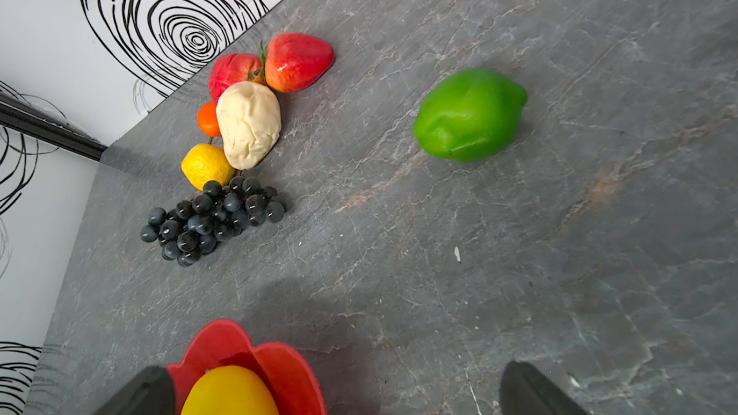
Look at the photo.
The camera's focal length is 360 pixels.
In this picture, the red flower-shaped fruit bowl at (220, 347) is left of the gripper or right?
left
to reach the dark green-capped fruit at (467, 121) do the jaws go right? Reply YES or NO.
YES
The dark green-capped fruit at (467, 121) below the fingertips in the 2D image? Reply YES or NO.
NO
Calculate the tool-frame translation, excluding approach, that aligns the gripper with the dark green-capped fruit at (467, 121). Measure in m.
right 0.075 m, up 0.021 m
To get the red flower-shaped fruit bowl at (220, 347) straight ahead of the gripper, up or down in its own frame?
down
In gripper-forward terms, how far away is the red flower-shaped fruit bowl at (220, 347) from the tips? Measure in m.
0.131 m
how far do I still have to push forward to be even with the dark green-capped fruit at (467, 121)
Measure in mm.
141 mm
